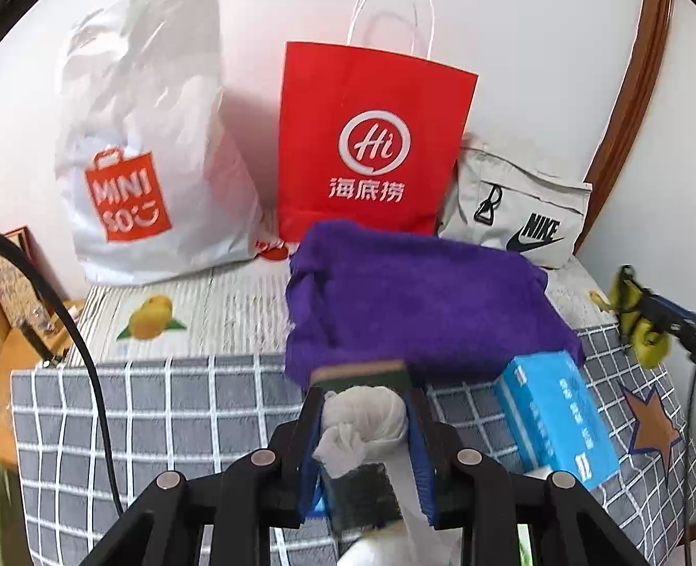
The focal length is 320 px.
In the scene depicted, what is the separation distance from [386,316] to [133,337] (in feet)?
0.944

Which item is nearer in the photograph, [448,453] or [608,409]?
[448,453]

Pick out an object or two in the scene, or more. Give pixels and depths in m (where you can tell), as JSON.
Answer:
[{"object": "blue tissue pack", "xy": [556, 417], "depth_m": 0.226}, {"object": "red paper bag", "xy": [369, 144], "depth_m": 0.355}, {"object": "white Miniso bag", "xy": [146, 175], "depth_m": 0.236}, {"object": "pouch", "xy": [649, 345]}, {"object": "purple towel", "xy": [421, 299], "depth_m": 0.388}, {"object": "grey checked cover", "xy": [161, 412], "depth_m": 0.228}]

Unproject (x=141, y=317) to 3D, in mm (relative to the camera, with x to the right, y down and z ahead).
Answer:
(-238, 32, 308)

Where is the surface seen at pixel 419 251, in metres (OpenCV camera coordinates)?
(0.100, -0.045, 0.439)

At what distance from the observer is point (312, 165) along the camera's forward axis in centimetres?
36.9

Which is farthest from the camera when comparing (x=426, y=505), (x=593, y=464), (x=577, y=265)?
(x=577, y=265)

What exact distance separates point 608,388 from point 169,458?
536 millimetres

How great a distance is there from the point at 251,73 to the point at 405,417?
18.79 inches

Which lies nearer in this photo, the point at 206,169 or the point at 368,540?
the point at 368,540

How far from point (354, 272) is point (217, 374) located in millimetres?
215

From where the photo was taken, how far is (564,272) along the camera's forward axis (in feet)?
1.737

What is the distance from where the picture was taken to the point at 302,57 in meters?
0.276

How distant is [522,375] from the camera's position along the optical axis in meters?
0.262

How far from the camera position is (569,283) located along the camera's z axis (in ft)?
1.655

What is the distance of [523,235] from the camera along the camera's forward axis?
0.452m

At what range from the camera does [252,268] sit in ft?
1.289

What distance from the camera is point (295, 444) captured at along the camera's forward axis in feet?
0.254
